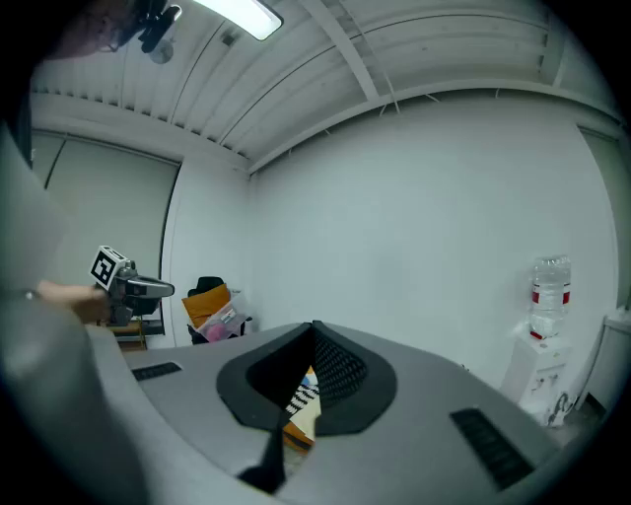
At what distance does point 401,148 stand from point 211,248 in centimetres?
233.2

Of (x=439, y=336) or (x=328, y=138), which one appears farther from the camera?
(x=328, y=138)

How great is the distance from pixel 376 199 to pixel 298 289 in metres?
1.088

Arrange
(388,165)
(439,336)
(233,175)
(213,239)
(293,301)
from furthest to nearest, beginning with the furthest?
1. (233,175)
2. (213,239)
3. (293,301)
4. (388,165)
5. (439,336)

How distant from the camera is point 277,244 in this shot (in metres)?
1.721

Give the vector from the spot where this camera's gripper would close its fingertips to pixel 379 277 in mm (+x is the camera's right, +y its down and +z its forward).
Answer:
(475, 149, 919)

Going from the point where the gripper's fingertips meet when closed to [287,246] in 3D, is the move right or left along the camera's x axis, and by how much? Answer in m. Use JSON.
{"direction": "left", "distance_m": 0.297}

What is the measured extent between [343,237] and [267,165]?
6.110ft

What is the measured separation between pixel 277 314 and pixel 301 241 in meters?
0.865

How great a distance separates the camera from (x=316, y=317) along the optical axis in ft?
4.215

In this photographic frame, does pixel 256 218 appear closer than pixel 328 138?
No

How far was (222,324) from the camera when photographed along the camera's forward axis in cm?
125.0

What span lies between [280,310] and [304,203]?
1198 millimetres

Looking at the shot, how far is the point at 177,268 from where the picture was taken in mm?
1353

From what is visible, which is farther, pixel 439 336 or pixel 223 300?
pixel 223 300

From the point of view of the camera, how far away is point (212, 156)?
1752mm

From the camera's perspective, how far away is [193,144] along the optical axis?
1455 millimetres

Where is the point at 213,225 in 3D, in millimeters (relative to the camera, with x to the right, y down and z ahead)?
(-1357, -330, 1753)

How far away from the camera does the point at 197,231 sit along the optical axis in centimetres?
158.1

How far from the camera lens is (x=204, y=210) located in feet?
5.474

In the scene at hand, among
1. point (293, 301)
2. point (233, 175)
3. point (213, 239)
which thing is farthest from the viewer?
point (233, 175)

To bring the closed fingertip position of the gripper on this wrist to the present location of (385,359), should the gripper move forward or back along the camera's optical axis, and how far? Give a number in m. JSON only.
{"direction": "back", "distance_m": 0.052}

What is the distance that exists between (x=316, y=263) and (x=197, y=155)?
224.8 centimetres

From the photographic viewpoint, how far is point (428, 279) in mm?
826

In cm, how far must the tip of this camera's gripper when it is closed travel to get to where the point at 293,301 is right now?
145.8

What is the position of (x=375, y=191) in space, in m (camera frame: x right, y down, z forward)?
(0.490, -0.474, 1.116)

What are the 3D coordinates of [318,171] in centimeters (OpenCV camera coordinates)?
(4.4, -85.7, 150.2)
